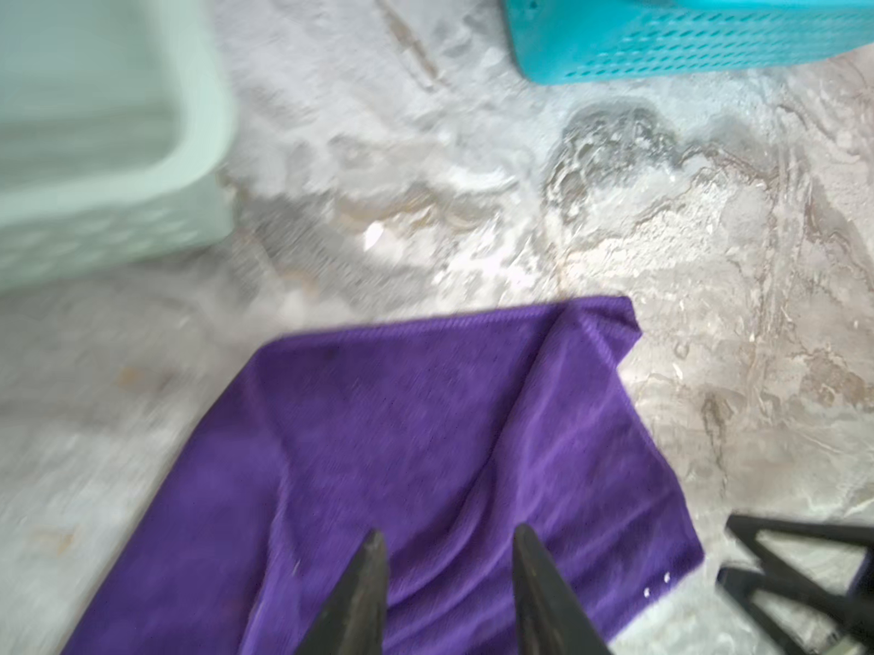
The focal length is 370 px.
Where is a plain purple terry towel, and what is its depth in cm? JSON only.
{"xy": [439, 430], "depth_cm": 19.2}
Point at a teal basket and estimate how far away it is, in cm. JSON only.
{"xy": [577, 39], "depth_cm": 16.4}
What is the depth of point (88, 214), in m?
0.084
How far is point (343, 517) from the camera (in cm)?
17.6
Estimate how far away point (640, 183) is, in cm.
23.8
